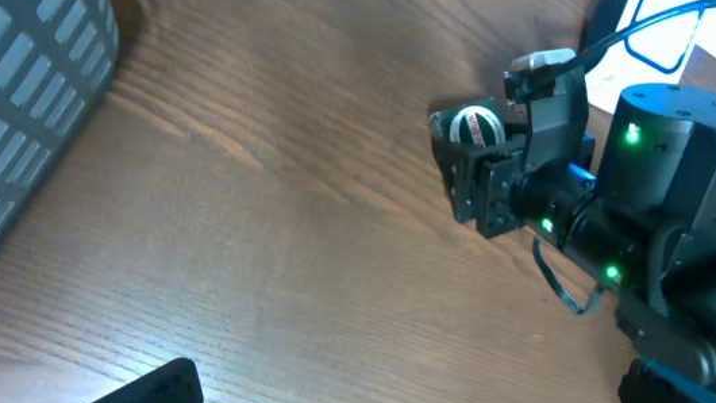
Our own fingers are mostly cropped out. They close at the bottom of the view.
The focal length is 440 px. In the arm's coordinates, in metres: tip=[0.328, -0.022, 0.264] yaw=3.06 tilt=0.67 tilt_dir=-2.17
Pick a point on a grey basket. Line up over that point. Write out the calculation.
Grey basket: pixel (45, 31)
Where the gripper would land: (281, 307)
Offset right in the picture ≈ -0.123 m
Offset up in the picture ≈ 0.135 m
Picture right, in the arm's axes = (cos(yaw), sin(yaw)) = (cos(3.06), sin(3.06)) = (-0.997, 0.082)
Picture up, in the arm's axes = (-sin(yaw), cos(yaw)) = (-0.082, -0.997)
Move = offset right × picture right + offset up × picture up = -0.123 × (-0.997, 0.082) + 0.135 × (-0.082, -0.997) = (0.112, -0.145) m
New position = tip + move = (0.328, -0.022) + (0.112, -0.145) = (0.440, -0.167) m
Distance to move = √(0.112² + (-0.145)²) = 0.183 m
Lined up before moving (within 0.02 m)? 0.183 ≥ 0.02, so no
